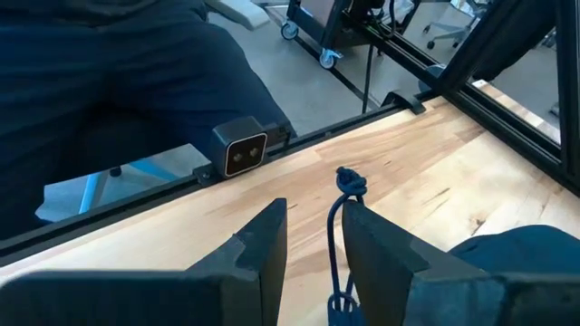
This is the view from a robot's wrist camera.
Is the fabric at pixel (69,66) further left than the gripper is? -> Yes.
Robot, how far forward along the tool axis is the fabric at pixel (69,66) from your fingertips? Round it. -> Around 0.28 m forward.
